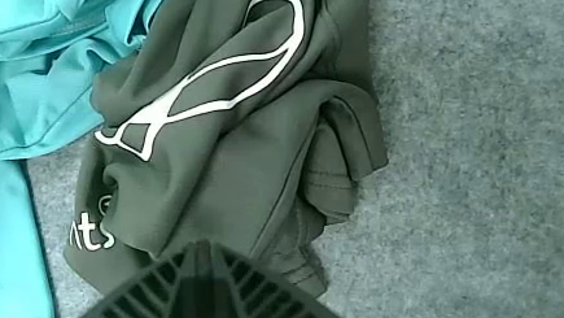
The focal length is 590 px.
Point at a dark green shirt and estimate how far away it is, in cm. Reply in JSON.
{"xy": [248, 120], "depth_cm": 22.5}
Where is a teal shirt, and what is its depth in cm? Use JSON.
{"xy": [29, 16], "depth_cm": 23.6}
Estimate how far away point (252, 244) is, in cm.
22.5
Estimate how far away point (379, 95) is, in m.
0.261
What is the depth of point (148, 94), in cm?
22.8
